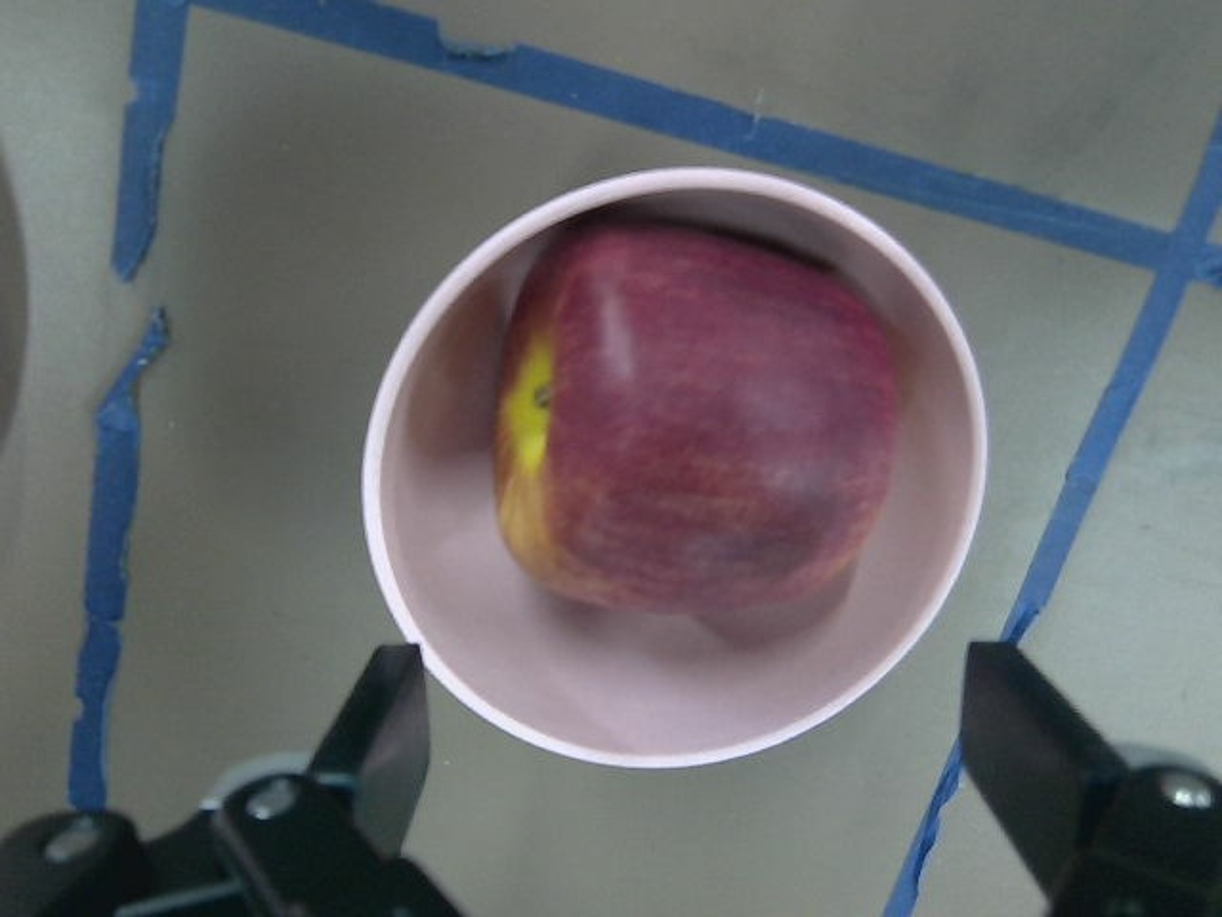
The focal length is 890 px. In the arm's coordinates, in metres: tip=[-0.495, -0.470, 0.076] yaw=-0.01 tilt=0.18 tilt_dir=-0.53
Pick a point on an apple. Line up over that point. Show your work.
Apple: at (697, 402)
Going straight down, the gripper lands at: (632, 524)
Error right in the image ≈ 0.002 m
Error up in the image ≈ 0.049 m
Image right, in the arm's axes = (cos(yaw), sin(yaw)) = (cos(-0.01), sin(-0.01)) = (1.000, -0.010)
Image up, in the arm's axes = (-sin(yaw), cos(yaw)) = (0.010, 1.000)
Move = error right × image right + error up × image up = 0.002 × (1.000, -0.010) + 0.049 × (0.010, 1.000) = (0.002, 0.049) m
New position = tip + move = (-0.495, -0.470) + (0.002, 0.049) = (-0.493, -0.421) m
Distance to move = √(0.002² + 0.049²) = 0.049 m
Lined up before moving (within 0.02 m)? 0.049 ≥ 0.02, so no
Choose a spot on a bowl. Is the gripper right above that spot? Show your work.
Bowl: at (631, 688)
Going straight down, the gripper lands at: (632, 524)
Error right in the image ≈ -0.006 m
Error up in the image ≈ -0.028 m
Image right, in the arm's axes = (cos(yaw), sin(yaw)) = (cos(-0.01), sin(-0.01)) = (1.000, -0.010)
Image up, in the arm's axes = (-sin(yaw), cos(yaw)) = (0.010, 1.000)
Move = error right × image right + error up × image up = -0.006 × (1.000, -0.010) + (-0.028) × (0.010, 1.000) = (-0.006, -0.028) m
New position = tip + move = (-0.495, -0.470) + (-0.006, -0.028) = (-0.501, -0.498) m
Distance to move = √((-0.006)² + (-0.028)²) = 0.029 m
Lined up (within 0.02 m)? 0.029 ≥ 0.02, so no
